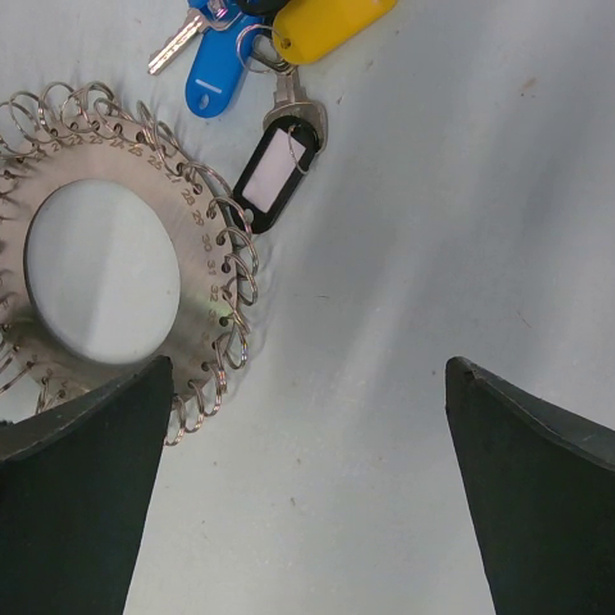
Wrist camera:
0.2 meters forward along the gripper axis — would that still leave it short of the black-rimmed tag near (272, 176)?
No.
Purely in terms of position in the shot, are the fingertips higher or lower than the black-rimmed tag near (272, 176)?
The fingertips are lower in the shot.
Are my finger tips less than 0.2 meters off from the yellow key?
Yes.
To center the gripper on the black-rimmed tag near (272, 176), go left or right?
Should be left.
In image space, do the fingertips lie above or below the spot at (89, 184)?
In the shot, the fingertips are below the spot at (89, 184).
